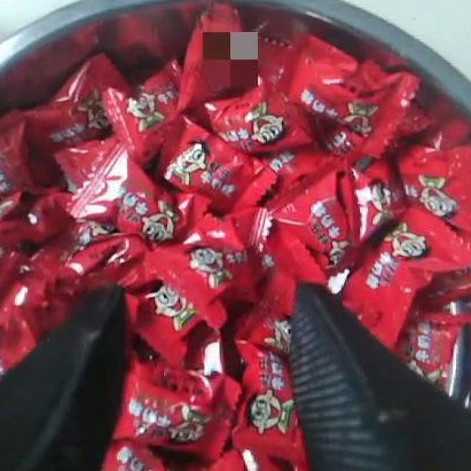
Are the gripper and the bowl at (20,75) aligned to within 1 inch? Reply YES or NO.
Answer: NO
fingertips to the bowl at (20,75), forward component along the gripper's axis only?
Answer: 9.2 centimeters
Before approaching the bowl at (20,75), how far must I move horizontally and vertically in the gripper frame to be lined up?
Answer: left by 6.4 centimeters, then up by 3.5 centimeters
